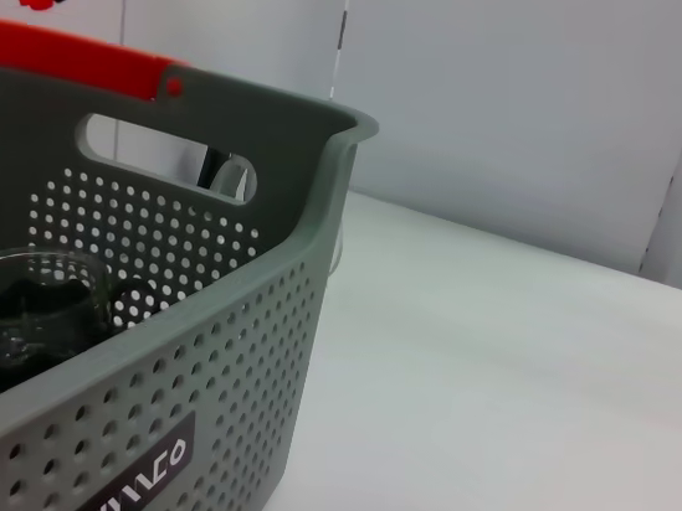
How far into the scene is the spot at pixel (34, 409), counting from the camera? Report lengths in centimetres. Leave out the unit.
=> 16.0
What's the range from the camera to the spot at pixel (109, 342)? Report lengths in centimetres. Leave out the unit.
=> 19.0
The spot at pixel (668, 252) or the spot at pixel (256, 3), which one's closer?
=> spot at pixel (256, 3)
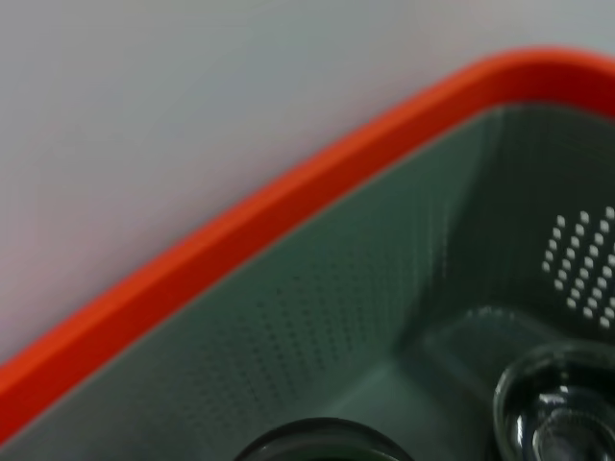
How far into the scene is the spot at pixel (474, 109), counting from the camera? Report lengths in centimetres. Leave out the unit.
=> 26.4
What's the range from the camera to the spot at pixel (578, 149)? Report lengths in centimetres. Leave out the unit.
=> 27.1
The spot at pixel (208, 409) or the spot at pixel (124, 232), which one's closer?
=> spot at pixel (124, 232)
